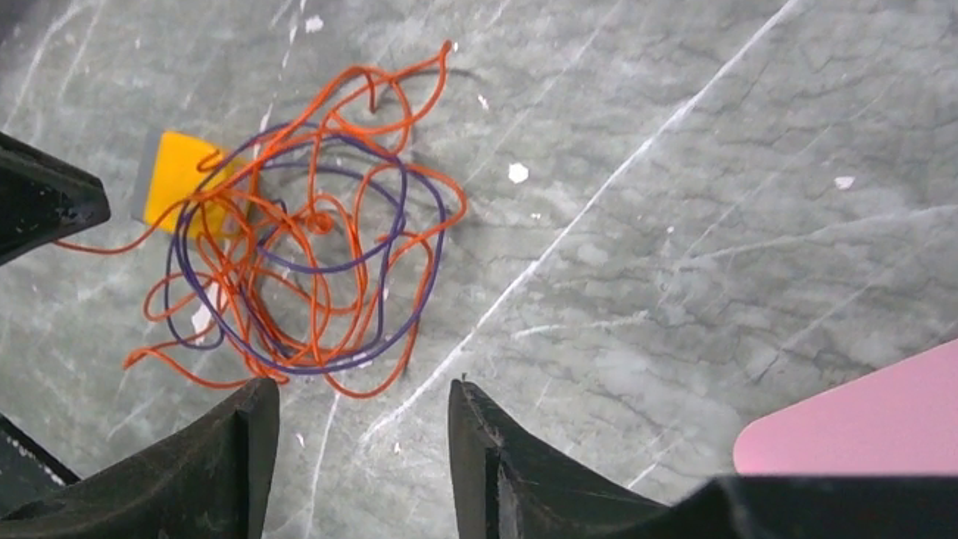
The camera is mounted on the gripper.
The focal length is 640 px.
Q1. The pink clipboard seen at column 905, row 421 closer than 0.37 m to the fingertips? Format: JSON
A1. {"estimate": true}

